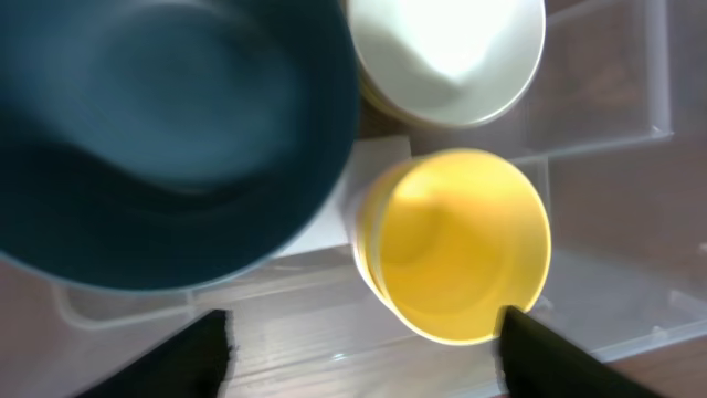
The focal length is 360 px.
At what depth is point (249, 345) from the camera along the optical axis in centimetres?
25.0

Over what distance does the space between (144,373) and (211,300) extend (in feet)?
0.63

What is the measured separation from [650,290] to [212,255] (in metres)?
0.39

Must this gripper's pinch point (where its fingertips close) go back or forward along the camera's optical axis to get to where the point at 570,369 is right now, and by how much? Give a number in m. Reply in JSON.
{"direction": "back", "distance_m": 0.035}

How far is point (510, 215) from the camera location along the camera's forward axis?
16.9 cm

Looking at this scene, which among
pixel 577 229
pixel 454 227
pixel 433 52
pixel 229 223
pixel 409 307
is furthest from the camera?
pixel 577 229

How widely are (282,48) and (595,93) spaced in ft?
0.88

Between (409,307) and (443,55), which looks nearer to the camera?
(409,307)

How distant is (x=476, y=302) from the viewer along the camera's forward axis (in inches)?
6.72

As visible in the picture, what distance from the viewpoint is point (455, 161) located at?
0.16m

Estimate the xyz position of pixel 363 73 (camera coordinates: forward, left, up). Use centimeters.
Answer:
(19.0, -0.4, 6.7)

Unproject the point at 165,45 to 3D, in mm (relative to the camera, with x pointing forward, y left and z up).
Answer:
(193, 104, 83)

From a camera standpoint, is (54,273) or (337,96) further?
(337,96)

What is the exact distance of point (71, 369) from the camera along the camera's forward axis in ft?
0.74

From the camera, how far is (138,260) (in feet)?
0.53

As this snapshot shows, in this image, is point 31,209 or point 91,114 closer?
point 31,209

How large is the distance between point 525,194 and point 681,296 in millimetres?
322

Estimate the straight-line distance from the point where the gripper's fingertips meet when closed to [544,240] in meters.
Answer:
0.10

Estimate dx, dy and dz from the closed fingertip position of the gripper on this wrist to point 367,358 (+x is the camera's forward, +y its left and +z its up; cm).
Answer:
(17.7, -0.9, -8.8)

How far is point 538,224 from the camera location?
15.7 centimetres

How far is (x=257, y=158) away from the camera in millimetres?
211

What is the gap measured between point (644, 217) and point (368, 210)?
305 millimetres

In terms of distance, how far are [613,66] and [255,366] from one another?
0.38m

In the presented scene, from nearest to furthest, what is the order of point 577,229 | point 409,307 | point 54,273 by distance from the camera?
point 54,273, point 409,307, point 577,229

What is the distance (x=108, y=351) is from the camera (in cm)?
22.9

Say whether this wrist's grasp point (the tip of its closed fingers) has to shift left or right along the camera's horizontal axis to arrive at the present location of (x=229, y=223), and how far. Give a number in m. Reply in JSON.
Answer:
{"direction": "left", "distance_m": 0.067}

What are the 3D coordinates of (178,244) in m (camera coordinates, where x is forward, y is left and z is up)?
(0.178, 0.088, -0.023)
